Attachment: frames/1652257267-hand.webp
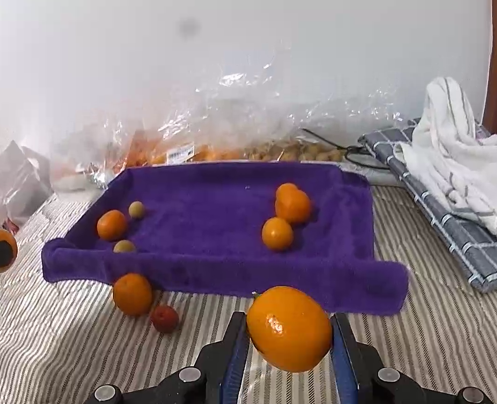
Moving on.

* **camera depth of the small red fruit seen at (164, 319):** 21.4 centimetres
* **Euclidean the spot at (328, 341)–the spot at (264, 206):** 27.1 centimetres
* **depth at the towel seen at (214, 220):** 35.0 centimetres
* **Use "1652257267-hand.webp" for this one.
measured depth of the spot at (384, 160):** 38.9 centimetres
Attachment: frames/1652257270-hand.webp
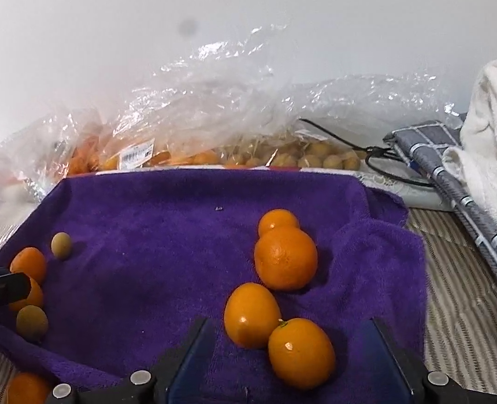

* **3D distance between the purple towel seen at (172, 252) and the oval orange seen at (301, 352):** 14.0 centimetres
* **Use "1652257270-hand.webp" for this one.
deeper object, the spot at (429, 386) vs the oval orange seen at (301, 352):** The oval orange seen at (301, 352)
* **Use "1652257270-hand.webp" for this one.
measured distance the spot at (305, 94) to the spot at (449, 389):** 27.4 centimetres
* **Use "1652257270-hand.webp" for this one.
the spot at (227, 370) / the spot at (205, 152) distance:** 24.5 centimetres
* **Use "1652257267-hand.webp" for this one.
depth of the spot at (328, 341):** 9.5 centimetres
